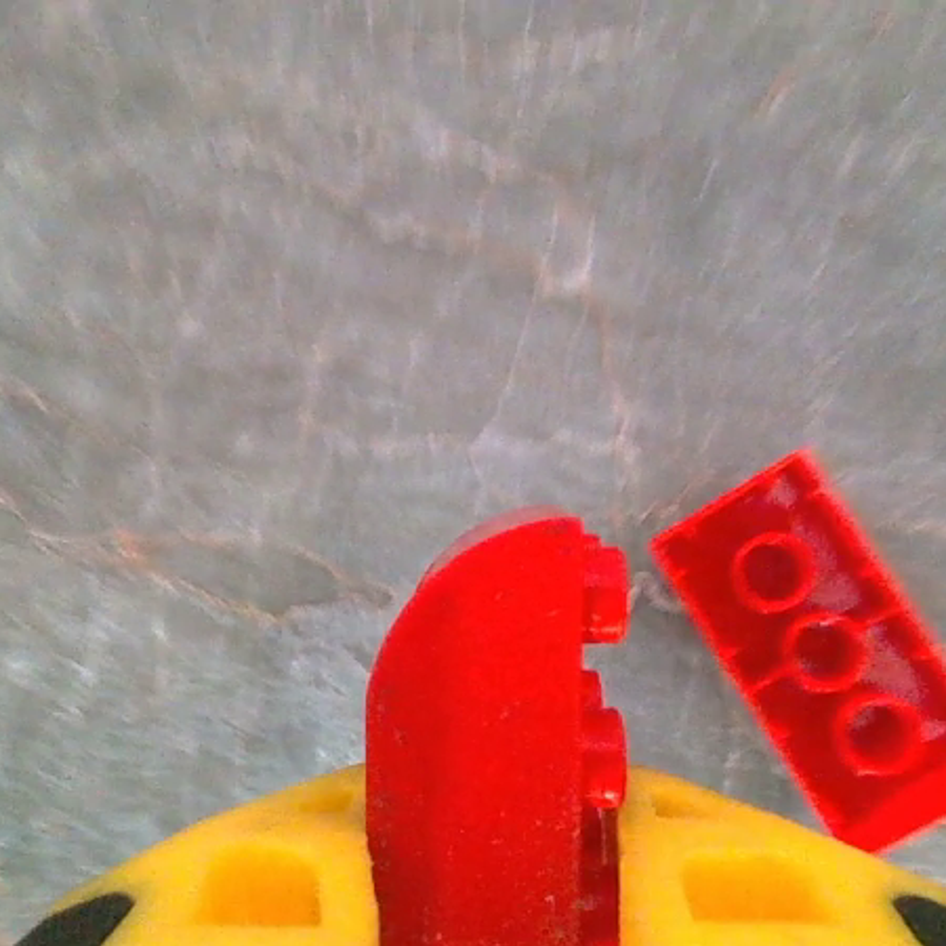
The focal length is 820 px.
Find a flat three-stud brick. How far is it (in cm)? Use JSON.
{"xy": [833, 650], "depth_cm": 14.2}
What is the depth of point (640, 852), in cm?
7.0
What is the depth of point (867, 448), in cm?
16.1
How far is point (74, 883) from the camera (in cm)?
19.7
